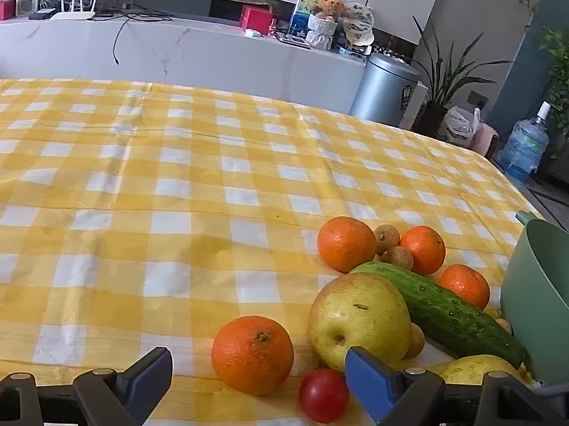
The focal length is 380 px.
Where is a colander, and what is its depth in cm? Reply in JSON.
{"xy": [561, 310], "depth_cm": 20.8}
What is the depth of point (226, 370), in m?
0.192
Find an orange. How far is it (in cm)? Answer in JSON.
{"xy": [252, 355], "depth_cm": 18.8}
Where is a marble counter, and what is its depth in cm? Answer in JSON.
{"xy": [154, 41], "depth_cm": 138.2}
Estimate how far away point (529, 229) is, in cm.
29.6
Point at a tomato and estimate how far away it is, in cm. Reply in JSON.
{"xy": [323, 396], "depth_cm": 19.2}
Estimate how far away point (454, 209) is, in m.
0.439
